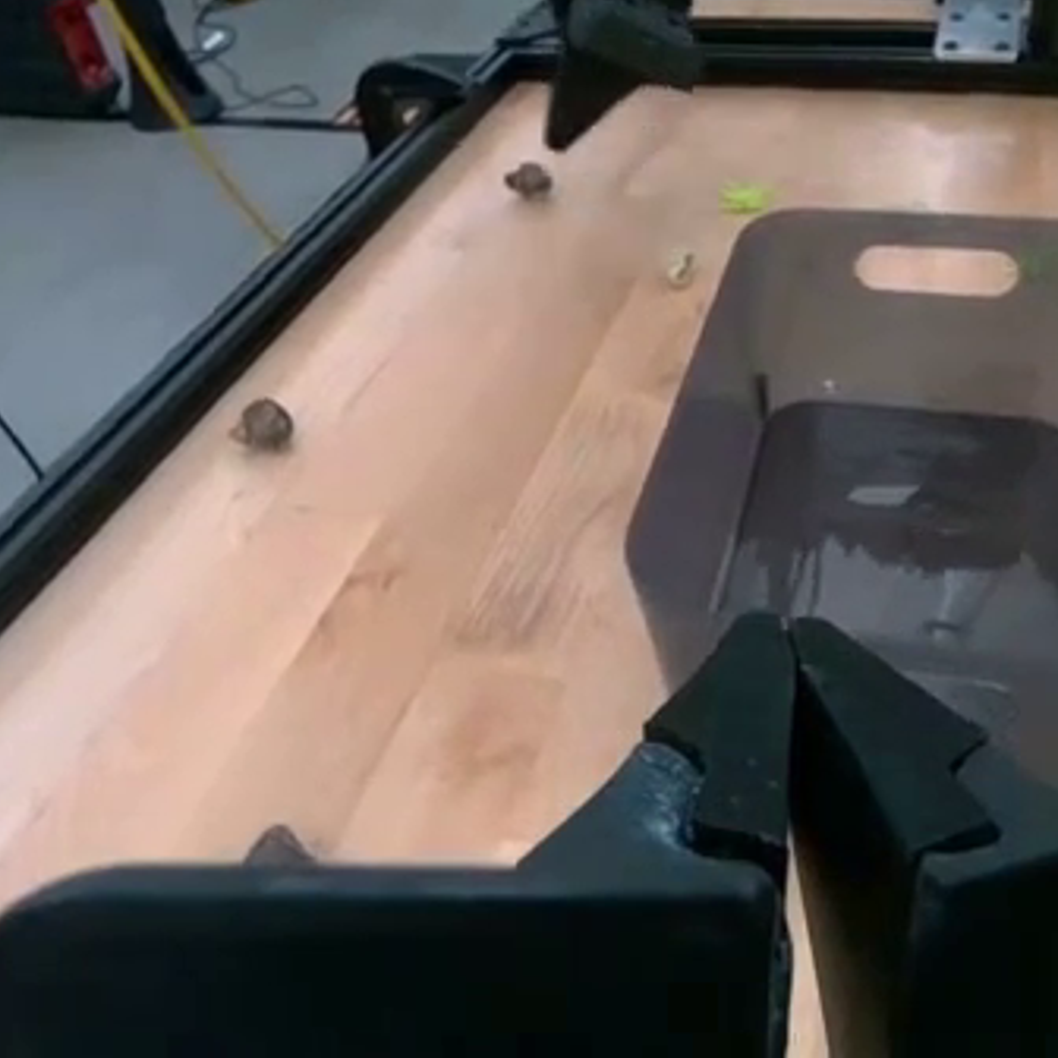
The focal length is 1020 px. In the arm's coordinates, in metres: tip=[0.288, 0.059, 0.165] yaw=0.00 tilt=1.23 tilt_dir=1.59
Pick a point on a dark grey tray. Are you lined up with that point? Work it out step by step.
Dark grey tray: at (902, 489)
Spot straight below the gripper: below the picture
Gap right in the picture ≈ 0.062 m
Gap up in the picture ≈ 0.223 m
Picture right, in the arm's axes = (cos(yaw), sin(yaw)) = (cos(0.00), sin(0.00)) = (1.000, 0.000)
Picture up, in the arm's axes = (-sin(yaw), cos(yaw)) = (0.000, 1.000)
Move = gap right × picture right + gap up × picture up = 0.062 × (1.000, 0.000) + 0.223 × (0.000, 1.000) = (0.062, 0.223) m
Target = tip + move = (0.288, 0.059) + (0.062, 0.223) = (0.350, 0.282) m
Distance to move = √(0.062² + 0.223²) = 0.231 m
Lined up (within 0.02 m)? 0.231 ≥ 0.02, so no
